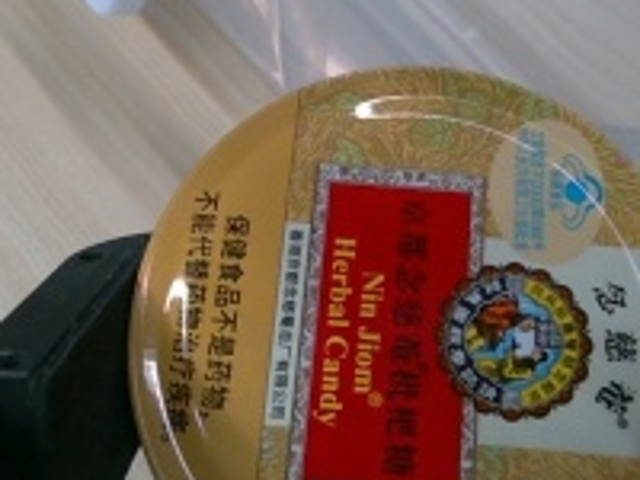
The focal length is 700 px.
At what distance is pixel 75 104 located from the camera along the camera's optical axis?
0.24m

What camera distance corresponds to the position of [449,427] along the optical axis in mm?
68

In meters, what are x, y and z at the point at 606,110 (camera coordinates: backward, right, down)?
(-0.244, 0.102, -0.046)

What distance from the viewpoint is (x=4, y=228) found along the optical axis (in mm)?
224

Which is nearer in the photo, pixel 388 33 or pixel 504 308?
pixel 504 308

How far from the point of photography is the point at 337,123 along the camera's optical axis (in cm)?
7.6

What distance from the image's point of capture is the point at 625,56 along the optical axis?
0.25 meters

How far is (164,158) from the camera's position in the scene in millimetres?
234

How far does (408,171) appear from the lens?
0.07 m

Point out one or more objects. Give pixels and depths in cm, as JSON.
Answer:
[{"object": "round gold candy tin", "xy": [424, 334], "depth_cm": 7.0}]

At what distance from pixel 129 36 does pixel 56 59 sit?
0.03 meters

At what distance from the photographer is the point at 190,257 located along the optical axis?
0.240 feet

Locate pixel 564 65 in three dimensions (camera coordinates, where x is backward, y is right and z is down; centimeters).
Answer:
(-25.0, 8.9, -6.4)

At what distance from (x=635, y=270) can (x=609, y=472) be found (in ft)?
0.07

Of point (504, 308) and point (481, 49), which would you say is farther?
point (481, 49)

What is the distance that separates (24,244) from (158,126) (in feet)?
0.19

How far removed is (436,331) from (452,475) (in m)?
0.01

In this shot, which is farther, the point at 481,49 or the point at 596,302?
the point at 481,49
